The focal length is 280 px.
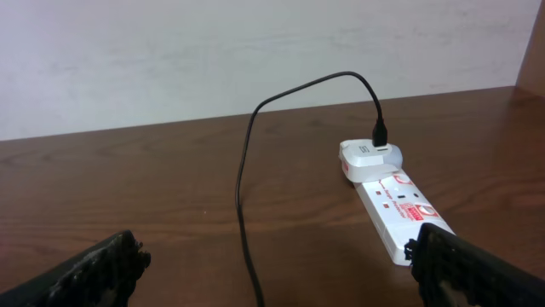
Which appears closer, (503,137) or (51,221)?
(51,221)

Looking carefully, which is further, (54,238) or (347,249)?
(54,238)

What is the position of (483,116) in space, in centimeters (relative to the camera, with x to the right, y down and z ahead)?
(39.2, -6.6, 50.3)

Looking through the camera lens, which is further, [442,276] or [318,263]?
[318,263]

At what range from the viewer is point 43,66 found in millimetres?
555

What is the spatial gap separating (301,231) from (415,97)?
462 mm

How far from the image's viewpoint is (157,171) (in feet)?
1.516

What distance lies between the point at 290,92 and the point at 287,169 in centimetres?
23.2

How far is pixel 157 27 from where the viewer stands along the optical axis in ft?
1.738

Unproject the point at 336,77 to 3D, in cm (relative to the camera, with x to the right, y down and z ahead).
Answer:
(14.5, -16.2, 59.7)

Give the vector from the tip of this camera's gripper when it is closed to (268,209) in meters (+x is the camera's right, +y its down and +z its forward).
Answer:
(-0.001, 0.038, 0.260)

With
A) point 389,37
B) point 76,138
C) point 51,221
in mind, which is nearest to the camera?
point 51,221

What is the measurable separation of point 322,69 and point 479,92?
349 mm

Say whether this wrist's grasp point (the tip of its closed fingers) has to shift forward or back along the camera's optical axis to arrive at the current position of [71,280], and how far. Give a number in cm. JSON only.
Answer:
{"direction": "back", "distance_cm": 2.9}

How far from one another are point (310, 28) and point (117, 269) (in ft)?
1.819

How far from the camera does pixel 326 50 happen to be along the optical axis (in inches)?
22.34

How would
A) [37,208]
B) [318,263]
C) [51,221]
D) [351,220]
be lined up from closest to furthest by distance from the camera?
[318,263]
[351,220]
[51,221]
[37,208]

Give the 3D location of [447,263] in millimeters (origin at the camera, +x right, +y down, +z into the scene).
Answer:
(51, 32, 79)

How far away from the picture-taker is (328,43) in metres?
0.561

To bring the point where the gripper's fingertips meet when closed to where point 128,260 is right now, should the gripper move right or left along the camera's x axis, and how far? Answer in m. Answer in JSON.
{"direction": "left", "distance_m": 0.045}

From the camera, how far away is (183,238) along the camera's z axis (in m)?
0.328

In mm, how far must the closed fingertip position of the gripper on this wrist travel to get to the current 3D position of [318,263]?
206

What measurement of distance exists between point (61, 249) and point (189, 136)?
0.951 ft

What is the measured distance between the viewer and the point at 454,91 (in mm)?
621

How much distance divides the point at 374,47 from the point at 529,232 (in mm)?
416

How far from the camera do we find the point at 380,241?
294 mm

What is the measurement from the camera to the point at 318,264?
0.911 feet
